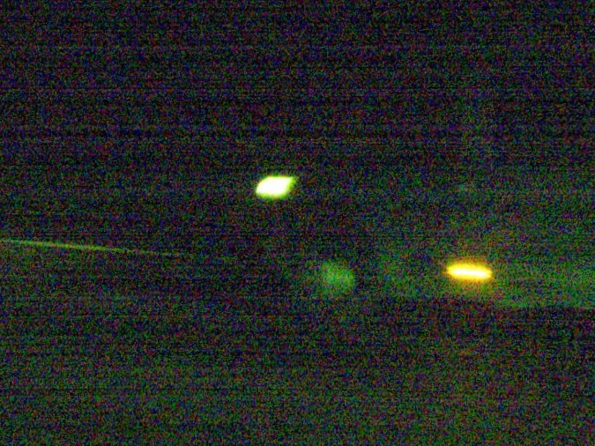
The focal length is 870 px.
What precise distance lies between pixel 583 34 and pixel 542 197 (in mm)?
1151

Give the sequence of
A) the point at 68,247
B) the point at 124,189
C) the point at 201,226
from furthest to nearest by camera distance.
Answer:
the point at 124,189, the point at 201,226, the point at 68,247

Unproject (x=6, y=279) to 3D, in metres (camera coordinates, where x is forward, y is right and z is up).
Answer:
(9.03, -3.11, -0.60)

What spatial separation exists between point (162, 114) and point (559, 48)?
1526 centimetres

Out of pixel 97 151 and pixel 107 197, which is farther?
pixel 97 151

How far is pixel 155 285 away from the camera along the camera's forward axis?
8.86 metres

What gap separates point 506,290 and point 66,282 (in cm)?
444

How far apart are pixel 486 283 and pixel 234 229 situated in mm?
8147

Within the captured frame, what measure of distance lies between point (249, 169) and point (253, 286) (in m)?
11.2

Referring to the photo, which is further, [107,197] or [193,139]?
[193,139]

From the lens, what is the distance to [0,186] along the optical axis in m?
18.9

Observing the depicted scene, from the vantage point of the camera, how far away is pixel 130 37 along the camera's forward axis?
20338mm

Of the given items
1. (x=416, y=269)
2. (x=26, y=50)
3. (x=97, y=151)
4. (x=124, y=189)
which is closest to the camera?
(x=416, y=269)

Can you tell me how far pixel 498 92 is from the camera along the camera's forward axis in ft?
21.8

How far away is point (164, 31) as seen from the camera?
19.2 m

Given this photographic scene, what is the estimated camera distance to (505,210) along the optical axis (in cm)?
659

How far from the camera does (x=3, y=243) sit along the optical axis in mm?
11973

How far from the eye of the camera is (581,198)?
6.33 metres

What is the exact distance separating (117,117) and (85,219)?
26.2 ft

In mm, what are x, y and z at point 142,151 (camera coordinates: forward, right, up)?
(20436, -3737, 1639)

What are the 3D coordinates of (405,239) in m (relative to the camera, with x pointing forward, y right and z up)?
(6.91, 0.80, -0.11)

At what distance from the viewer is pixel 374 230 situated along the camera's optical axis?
7.07 meters

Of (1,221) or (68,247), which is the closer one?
(68,247)
